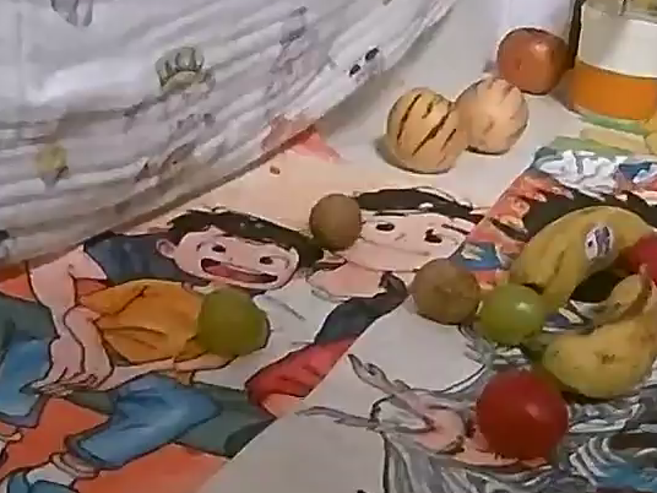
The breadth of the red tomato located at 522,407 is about 0.031 meters.
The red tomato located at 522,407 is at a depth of 0.302 meters.
